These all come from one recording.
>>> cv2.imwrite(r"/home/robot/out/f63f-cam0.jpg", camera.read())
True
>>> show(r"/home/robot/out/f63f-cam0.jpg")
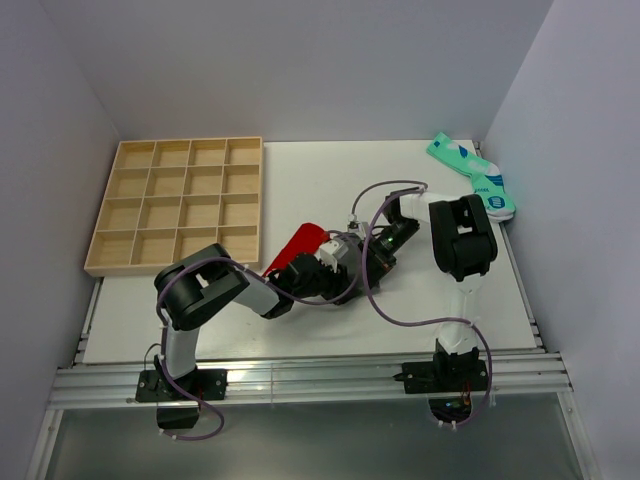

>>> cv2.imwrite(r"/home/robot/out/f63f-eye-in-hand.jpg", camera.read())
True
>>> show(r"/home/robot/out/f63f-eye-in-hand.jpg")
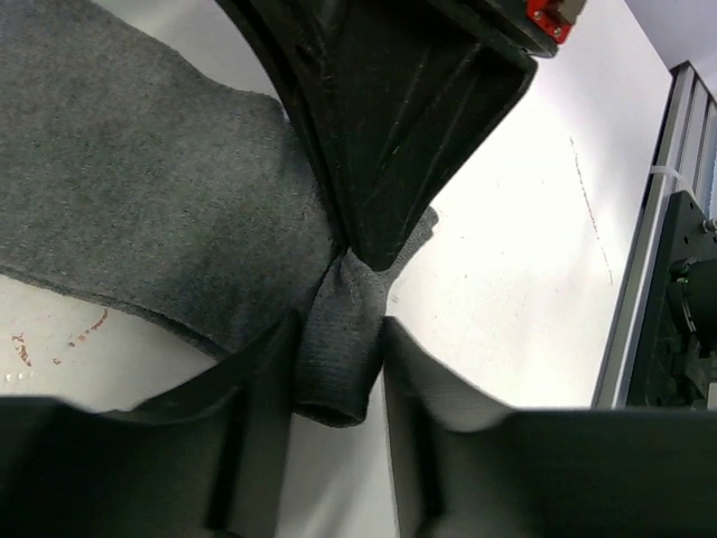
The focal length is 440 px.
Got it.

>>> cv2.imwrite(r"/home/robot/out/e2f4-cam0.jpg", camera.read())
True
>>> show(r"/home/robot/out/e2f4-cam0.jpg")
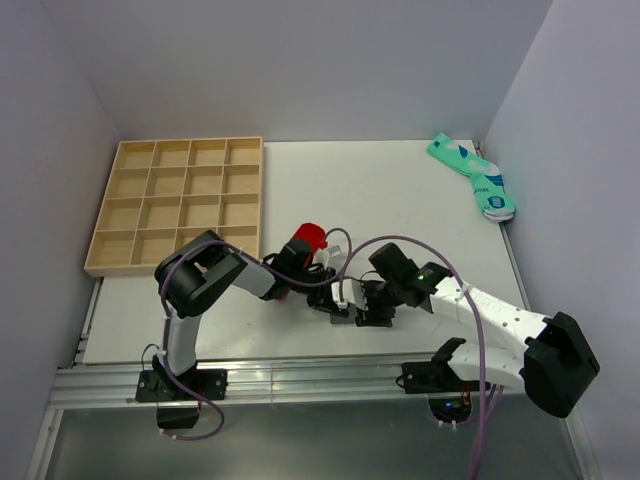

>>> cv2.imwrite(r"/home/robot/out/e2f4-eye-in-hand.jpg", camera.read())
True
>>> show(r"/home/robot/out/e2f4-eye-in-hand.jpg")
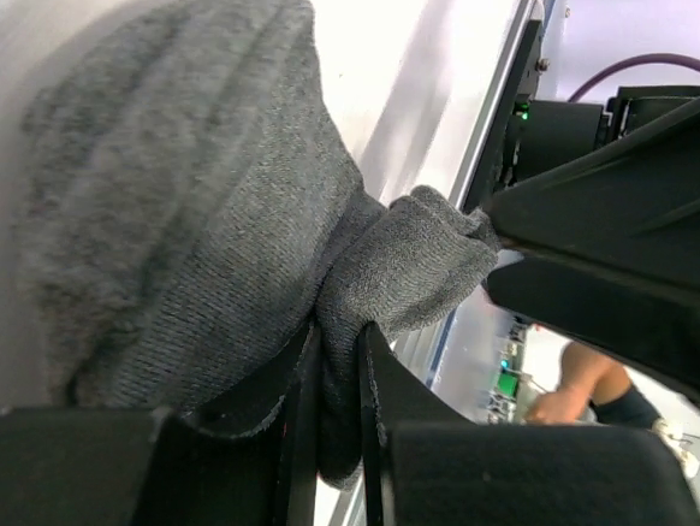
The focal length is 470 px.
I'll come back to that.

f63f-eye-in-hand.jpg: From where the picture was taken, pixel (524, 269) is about 23.5 cm away.
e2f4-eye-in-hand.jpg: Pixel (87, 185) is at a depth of 7.0 cm.
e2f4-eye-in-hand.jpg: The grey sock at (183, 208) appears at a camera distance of 8.2 cm.
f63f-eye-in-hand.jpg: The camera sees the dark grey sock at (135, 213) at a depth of 13.5 cm.
